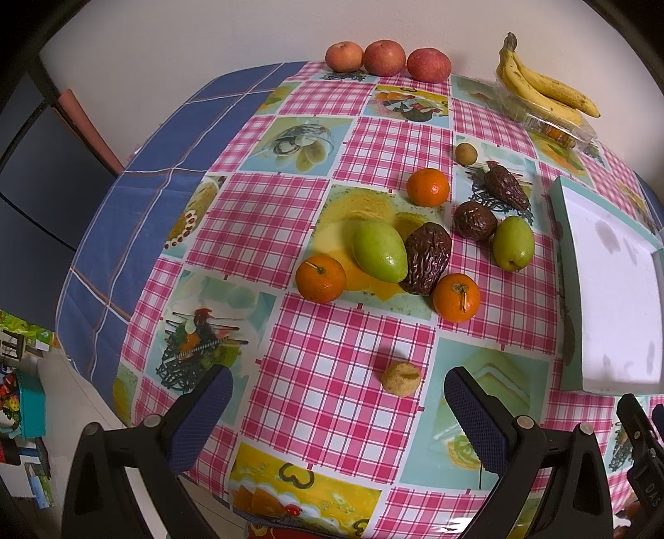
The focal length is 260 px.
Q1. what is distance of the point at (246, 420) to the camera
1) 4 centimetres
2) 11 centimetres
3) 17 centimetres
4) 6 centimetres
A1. 3

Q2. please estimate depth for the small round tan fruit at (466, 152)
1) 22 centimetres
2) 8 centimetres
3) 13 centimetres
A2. 1

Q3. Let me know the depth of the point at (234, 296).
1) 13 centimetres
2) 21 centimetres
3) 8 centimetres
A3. 2

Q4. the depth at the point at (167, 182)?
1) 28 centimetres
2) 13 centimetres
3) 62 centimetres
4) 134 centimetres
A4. 1

